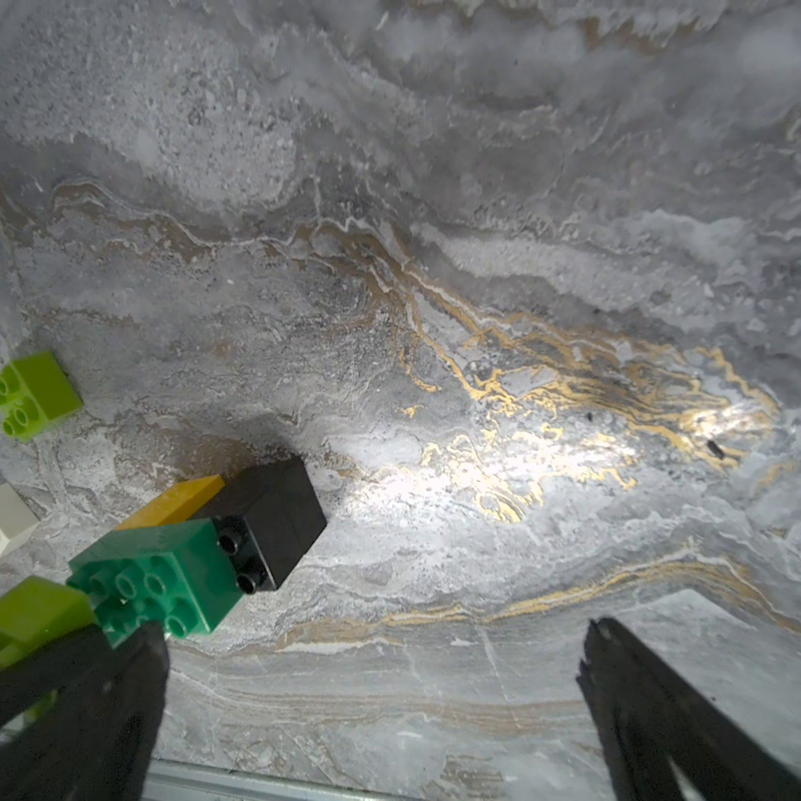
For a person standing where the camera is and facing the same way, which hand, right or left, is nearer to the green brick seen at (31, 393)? left
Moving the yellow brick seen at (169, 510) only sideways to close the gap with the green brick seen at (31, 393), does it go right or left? left
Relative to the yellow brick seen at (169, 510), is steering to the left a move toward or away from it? toward
